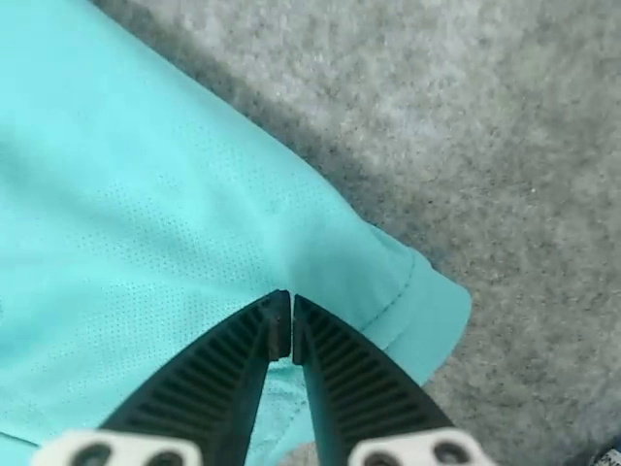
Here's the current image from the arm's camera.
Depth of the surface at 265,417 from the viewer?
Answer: I'd say 145 mm.
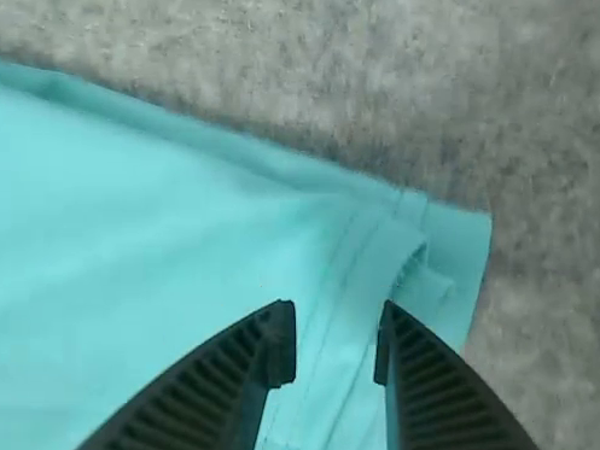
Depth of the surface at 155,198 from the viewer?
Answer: I'd say 152 mm.
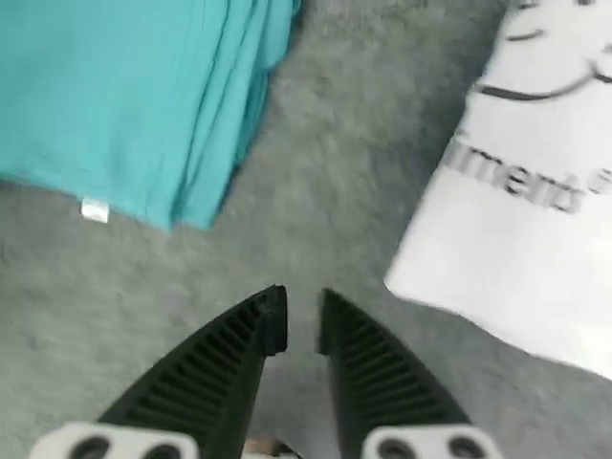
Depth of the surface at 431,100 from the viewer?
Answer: I'd say 227 mm.
